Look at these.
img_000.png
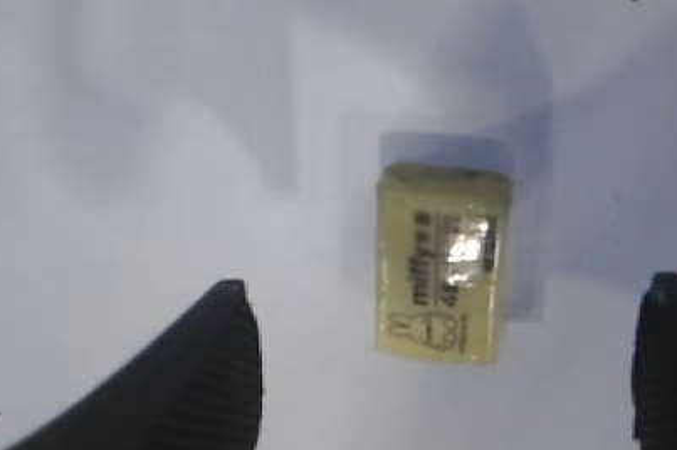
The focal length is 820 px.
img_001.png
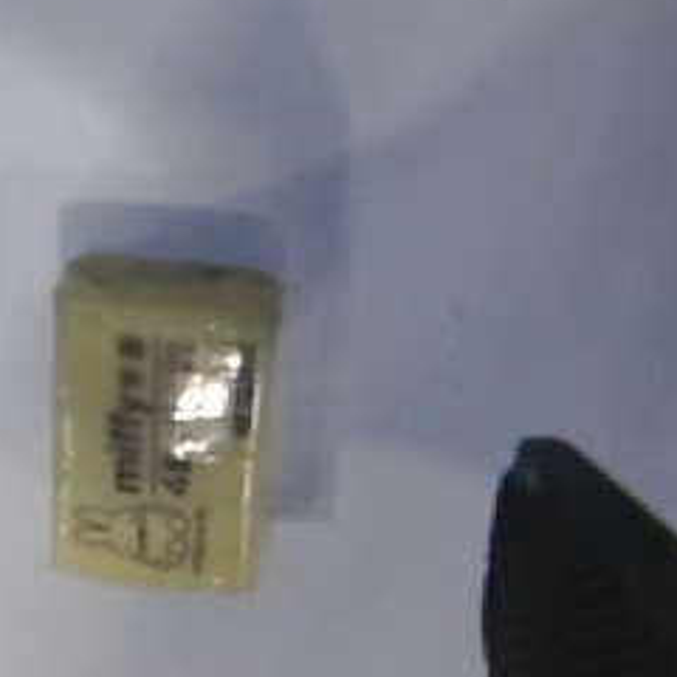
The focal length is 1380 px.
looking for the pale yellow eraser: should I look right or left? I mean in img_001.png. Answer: left
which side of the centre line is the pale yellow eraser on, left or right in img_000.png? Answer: right
